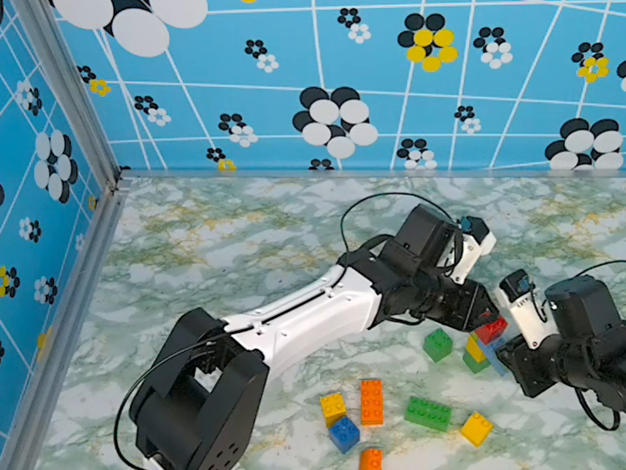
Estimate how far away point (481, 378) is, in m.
0.951
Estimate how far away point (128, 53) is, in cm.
105.9
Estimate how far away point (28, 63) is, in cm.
99.7
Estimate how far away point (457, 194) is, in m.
1.195
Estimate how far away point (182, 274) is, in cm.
107.2
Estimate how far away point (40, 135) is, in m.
1.037
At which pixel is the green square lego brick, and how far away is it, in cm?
(438, 344), 95.4 cm
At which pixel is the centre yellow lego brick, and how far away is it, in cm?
(475, 430), 88.5 cm
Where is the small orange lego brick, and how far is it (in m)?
(371, 462), 0.849 m
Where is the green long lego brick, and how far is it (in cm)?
(419, 411), 90.1 cm
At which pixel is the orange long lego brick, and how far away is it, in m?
(372, 394), 0.923 m
